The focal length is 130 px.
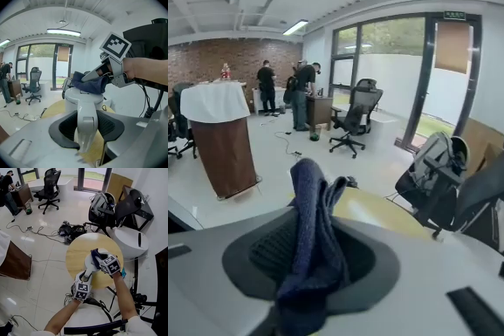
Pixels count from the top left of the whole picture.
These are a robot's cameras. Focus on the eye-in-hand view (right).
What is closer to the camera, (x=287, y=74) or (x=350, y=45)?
(x=350, y=45)

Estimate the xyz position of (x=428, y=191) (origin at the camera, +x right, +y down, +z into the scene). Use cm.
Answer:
(58.9, 16.4, 78.2)

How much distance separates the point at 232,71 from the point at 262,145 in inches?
117.45

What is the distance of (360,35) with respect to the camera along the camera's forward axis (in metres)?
2.145

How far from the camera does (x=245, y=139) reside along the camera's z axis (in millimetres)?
855

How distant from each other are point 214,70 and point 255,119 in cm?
201.6

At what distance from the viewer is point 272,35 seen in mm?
2474

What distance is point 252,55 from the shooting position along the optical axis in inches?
99.60

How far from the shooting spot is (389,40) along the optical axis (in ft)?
6.069

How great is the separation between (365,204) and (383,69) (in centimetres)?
291.6

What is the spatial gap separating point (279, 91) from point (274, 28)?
2035 mm

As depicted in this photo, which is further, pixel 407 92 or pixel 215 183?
pixel 407 92

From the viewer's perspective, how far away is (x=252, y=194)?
1.203 m

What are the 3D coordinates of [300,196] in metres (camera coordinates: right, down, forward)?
(-0.027, 0.023, 0.100)

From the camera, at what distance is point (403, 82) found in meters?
2.094

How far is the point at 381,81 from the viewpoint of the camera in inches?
94.21

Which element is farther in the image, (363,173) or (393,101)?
(393,101)
